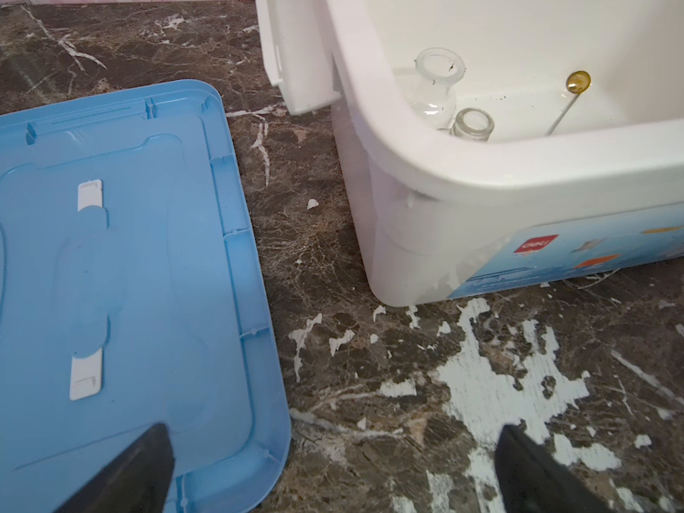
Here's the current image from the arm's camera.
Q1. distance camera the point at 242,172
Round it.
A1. About 29 centimetres

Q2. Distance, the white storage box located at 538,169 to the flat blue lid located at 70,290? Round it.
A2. About 29 centimetres

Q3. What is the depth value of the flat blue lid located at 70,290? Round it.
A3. About 24 centimetres

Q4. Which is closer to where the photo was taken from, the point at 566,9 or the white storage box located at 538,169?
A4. The white storage box located at 538,169

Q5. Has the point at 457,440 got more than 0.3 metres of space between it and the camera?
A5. No

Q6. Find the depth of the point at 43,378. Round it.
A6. About 21 centimetres

